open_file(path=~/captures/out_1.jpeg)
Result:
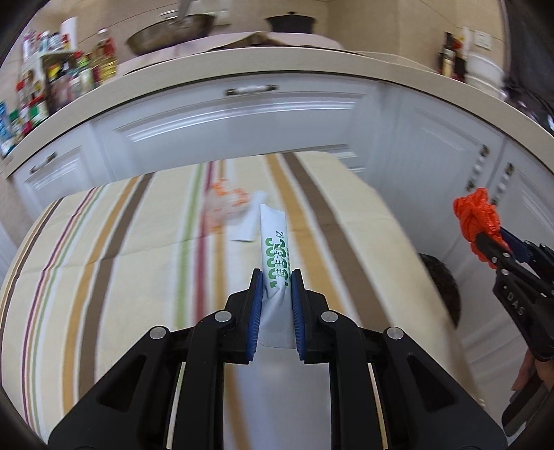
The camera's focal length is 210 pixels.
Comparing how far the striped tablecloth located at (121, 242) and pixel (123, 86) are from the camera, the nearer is the striped tablecloth located at (121, 242).
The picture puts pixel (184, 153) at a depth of 470 mm.
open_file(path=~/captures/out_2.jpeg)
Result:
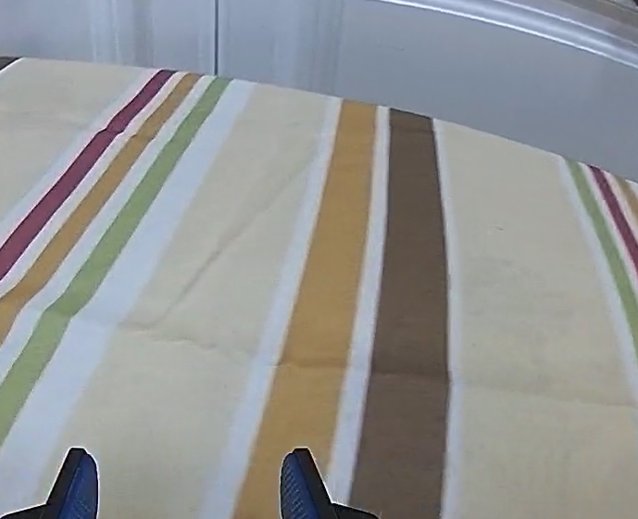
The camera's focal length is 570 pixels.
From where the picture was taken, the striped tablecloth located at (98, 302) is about 209 mm away.
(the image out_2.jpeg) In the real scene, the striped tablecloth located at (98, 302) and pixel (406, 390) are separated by 121 mm, point to point.
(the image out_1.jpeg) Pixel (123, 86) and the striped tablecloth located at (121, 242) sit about 340 mm from each other.
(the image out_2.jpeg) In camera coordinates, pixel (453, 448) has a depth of 183 mm.
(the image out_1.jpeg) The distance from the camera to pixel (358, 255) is 217 mm.
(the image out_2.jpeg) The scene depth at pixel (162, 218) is 255 mm.
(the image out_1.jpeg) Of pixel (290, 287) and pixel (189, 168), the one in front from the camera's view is pixel (290, 287).
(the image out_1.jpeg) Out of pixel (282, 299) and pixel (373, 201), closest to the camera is pixel (282, 299).
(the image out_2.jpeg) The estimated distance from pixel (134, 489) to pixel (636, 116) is 516 mm.
